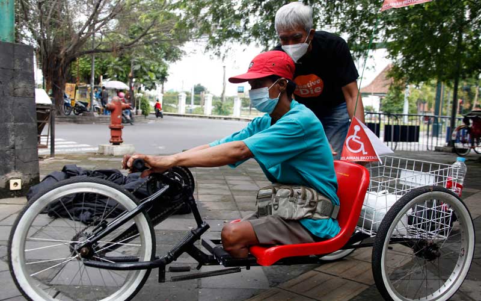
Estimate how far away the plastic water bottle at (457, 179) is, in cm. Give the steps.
Edges: (462, 157), (454, 192)
Physical size ≈ 22.6 cm
Apparent size = √((462 - 454)² + (192 - 157)²) = 36 px
Focal length ≈ 440 px
Depth = focal length · physical size / apparent size = 440 · 22.6 / 36 = 276.2 cm
